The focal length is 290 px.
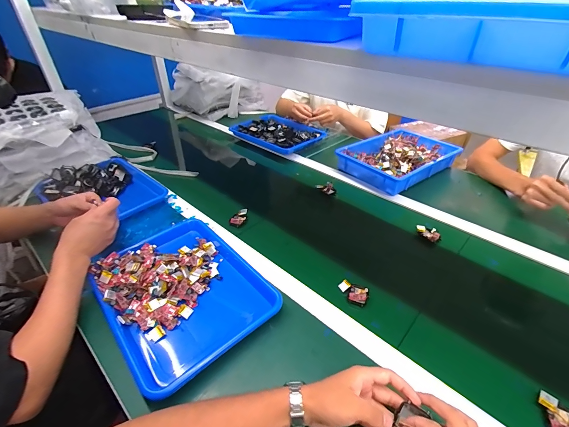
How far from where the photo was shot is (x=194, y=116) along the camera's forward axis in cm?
133.4

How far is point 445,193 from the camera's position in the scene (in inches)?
33.29

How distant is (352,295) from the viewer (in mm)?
552

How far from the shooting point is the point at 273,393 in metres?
0.369

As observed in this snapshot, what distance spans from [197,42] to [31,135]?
0.642 meters

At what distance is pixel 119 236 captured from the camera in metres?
0.680

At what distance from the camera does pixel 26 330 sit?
42.7 cm

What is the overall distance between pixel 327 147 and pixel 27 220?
2.951 ft

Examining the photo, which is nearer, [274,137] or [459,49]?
[459,49]

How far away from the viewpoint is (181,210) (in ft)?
2.516

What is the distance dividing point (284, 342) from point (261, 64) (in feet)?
1.443

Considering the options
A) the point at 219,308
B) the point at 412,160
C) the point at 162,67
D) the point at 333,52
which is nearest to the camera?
the point at 333,52

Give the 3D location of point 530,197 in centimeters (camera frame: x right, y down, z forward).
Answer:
(58.9, -3.7, 70.6)

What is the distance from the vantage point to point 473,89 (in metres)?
0.252

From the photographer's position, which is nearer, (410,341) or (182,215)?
(410,341)

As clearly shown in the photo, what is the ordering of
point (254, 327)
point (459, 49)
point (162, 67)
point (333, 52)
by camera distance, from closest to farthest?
point (459, 49), point (333, 52), point (254, 327), point (162, 67)

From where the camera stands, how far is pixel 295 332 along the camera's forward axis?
1.676ft

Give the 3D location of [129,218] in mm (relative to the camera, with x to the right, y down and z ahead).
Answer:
(-394, 13, 749)

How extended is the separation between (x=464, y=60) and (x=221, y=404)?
442 mm

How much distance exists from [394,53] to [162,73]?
1281 millimetres

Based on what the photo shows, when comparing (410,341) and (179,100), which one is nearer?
(410,341)

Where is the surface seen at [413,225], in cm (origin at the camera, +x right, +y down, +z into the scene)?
(31.6, 3.0, 72.5)

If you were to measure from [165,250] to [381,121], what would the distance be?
3.057ft
